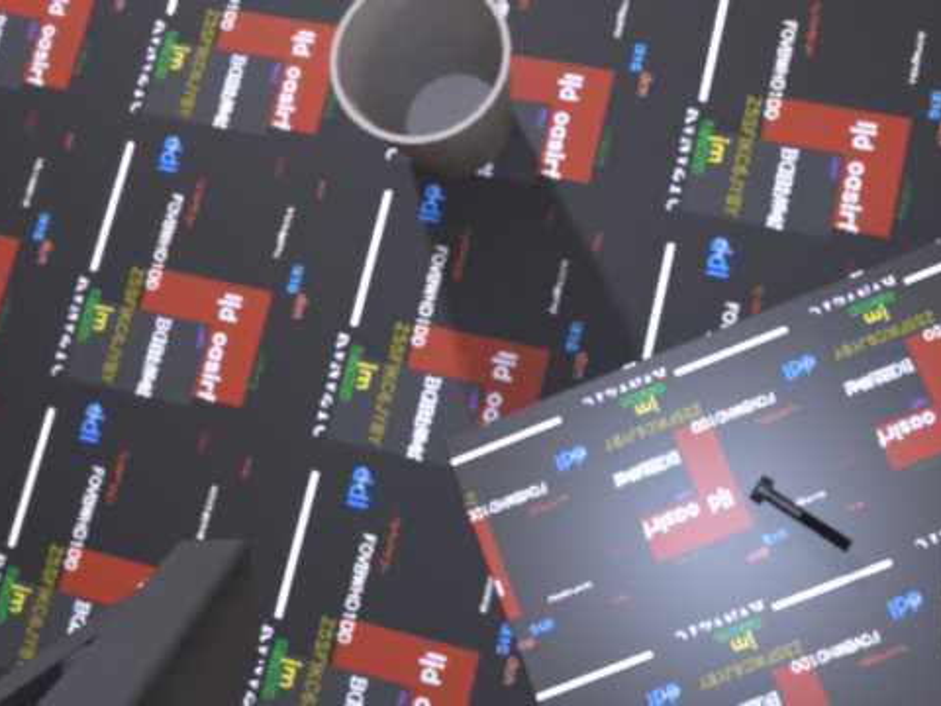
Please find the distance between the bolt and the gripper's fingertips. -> Around 287 mm
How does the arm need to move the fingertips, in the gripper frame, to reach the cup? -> Left 58 mm, then up 96 mm, then forward 422 mm
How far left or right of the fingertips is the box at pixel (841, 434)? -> Right 122 mm
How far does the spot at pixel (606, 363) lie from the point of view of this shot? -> Around 492 mm
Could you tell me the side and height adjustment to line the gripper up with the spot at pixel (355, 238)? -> Left 96 mm, then up 14 mm
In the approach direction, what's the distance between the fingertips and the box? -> Around 271 mm
